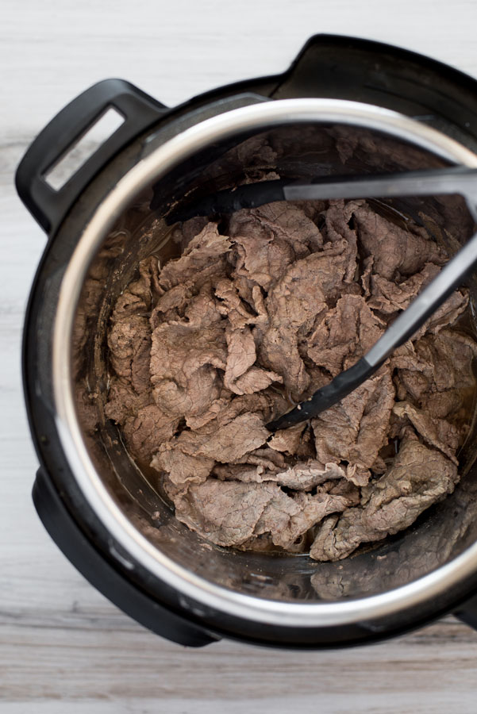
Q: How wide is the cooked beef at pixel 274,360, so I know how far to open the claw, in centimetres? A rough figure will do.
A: 20 centimetres
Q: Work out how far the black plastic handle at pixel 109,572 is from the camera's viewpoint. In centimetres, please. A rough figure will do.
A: 35 centimetres
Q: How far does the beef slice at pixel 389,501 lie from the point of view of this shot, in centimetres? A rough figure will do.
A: 42 centimetres
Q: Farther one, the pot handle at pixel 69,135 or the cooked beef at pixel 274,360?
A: the cooked beef
